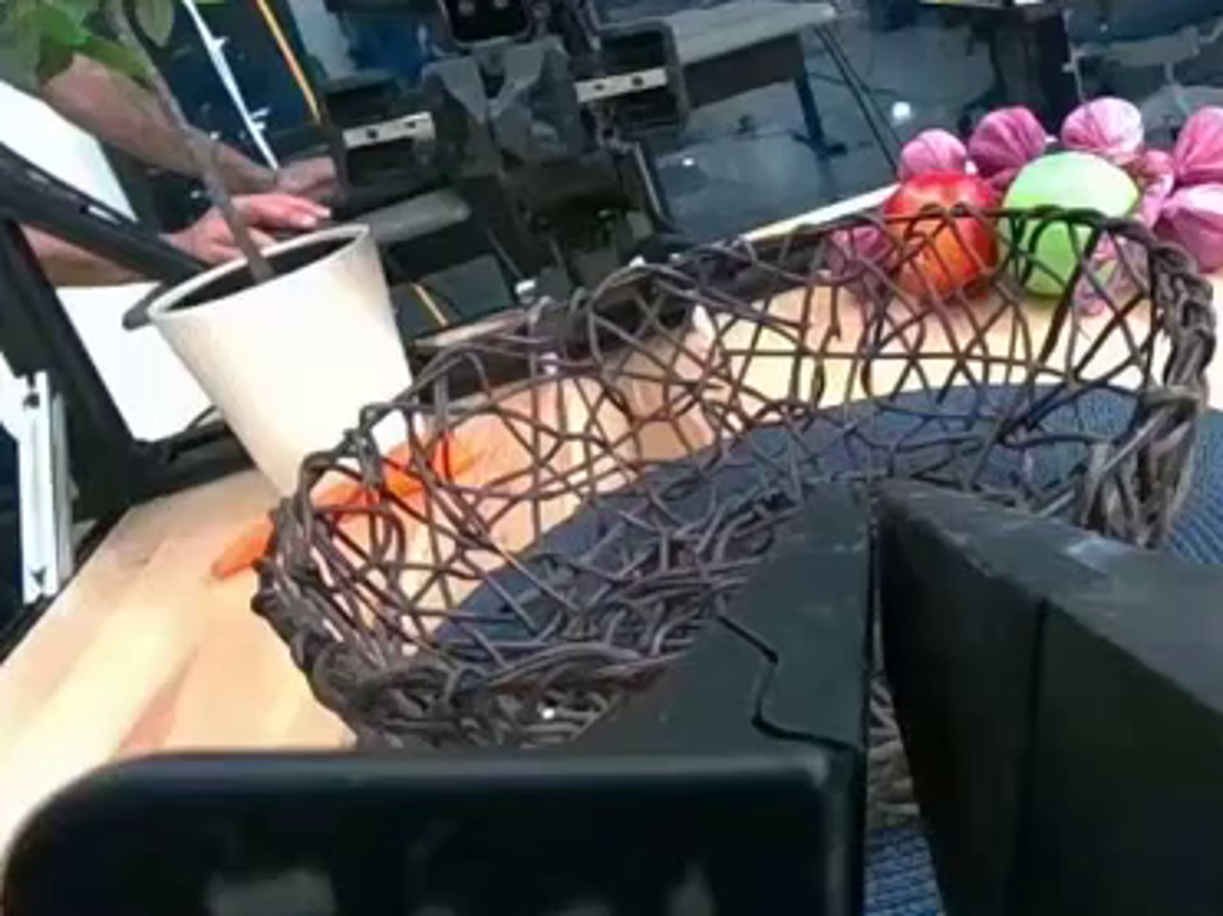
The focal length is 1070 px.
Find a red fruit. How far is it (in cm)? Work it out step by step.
Position in the image: (944, 245)
Endpoints: (941, 172), (941, 298)
Size in the image = 298 - 172 = 126 px
Actual size ≈ 7.5 cm
Depth = focal length · actual size / size in the image = 1070 · 7.5 / 126 = 63.7 cm
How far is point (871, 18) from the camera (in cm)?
396.5
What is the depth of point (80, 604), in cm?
60.5
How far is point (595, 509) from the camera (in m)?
0.524
